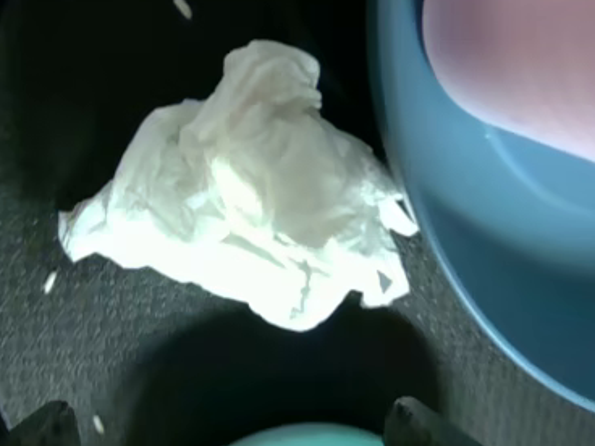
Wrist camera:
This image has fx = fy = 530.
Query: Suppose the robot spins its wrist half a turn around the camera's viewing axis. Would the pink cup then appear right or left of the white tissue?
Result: left
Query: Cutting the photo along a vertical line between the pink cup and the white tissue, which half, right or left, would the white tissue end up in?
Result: left
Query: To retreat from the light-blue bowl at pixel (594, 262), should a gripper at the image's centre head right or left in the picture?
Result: left
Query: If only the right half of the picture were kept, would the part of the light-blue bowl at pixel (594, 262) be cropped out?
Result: no
